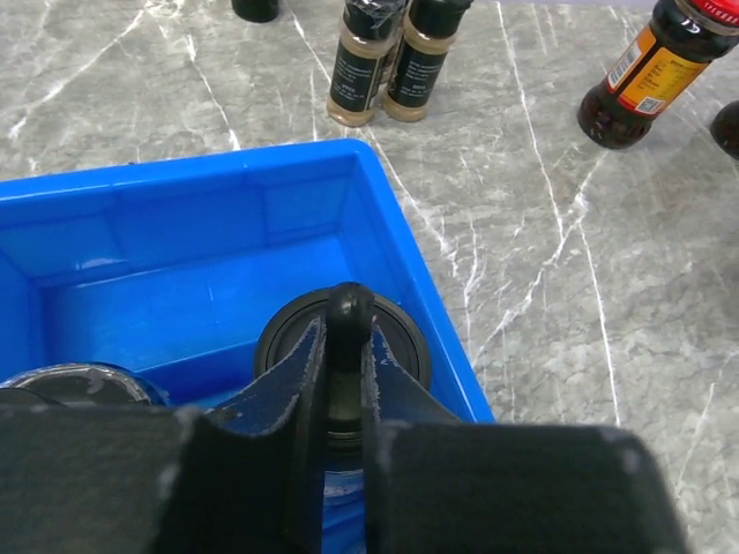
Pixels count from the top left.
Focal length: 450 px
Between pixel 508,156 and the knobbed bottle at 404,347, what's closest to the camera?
the knobbed bottle at 404,347
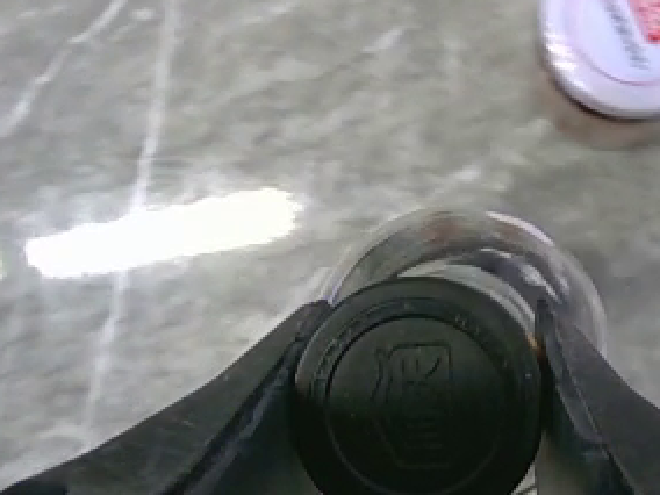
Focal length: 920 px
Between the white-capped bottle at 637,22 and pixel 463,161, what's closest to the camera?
the white-capped bottle at 637,22
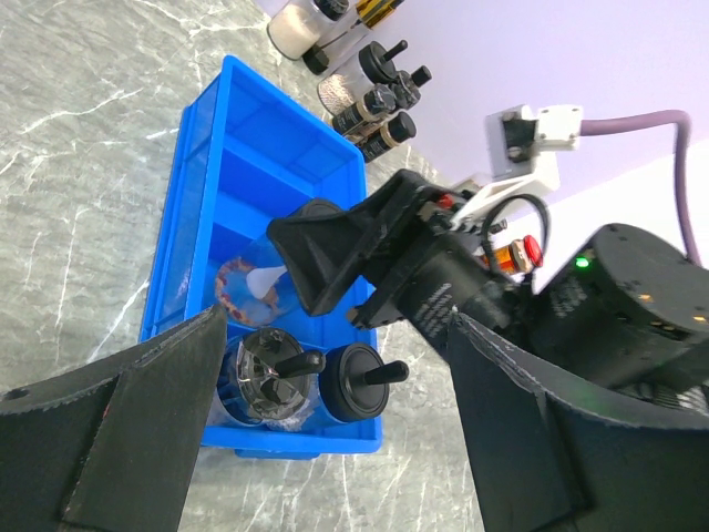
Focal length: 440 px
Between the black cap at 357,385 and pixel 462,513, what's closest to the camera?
the black cap at 357,385
